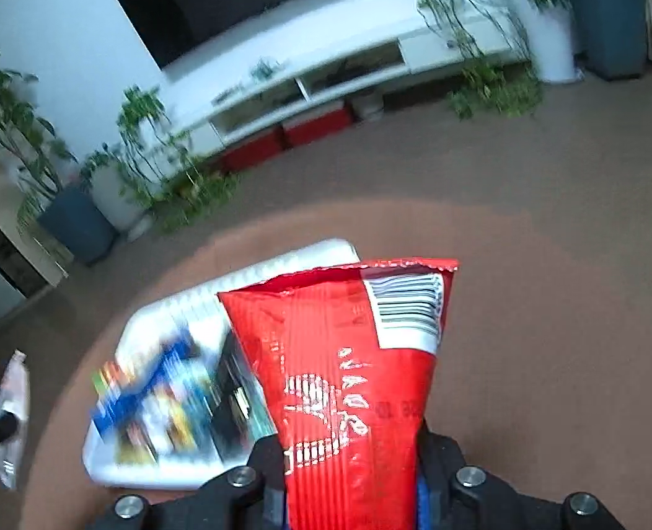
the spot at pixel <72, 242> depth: 2.08 m
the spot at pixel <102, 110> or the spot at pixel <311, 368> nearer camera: The spot at pixel <311, 368>
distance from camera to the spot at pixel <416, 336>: 0.09 m
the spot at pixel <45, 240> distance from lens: 2.28 m
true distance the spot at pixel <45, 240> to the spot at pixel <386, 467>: 3.07 m
